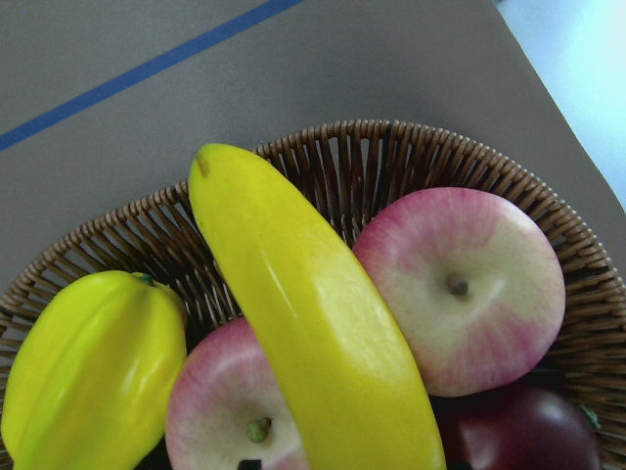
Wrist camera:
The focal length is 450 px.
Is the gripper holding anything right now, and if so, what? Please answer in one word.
Nothing
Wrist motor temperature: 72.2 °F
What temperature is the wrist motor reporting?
72.2 °F
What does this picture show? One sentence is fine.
It shows a wicker basket of colourful, shiny fruit on a grey surface, seen from above.
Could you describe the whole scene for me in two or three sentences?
A brown woven basket full of shiny, artificial-looking fruit sits on a grey surface. Inside are a long yellow banana, two pink and cream apples, a ridged yellow fruit and a dark purple round one. A blue stripe runs across the grey surface in the upper left.
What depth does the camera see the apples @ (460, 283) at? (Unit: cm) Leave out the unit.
15.6
